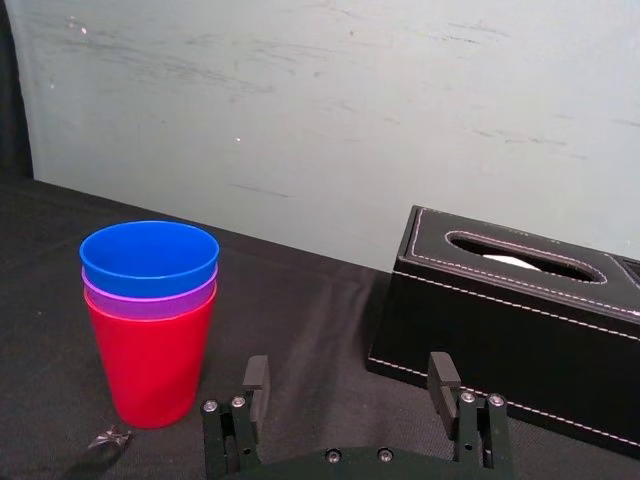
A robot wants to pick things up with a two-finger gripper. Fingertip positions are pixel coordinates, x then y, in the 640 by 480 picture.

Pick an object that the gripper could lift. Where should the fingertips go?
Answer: [[59, 301], [235, 291]]

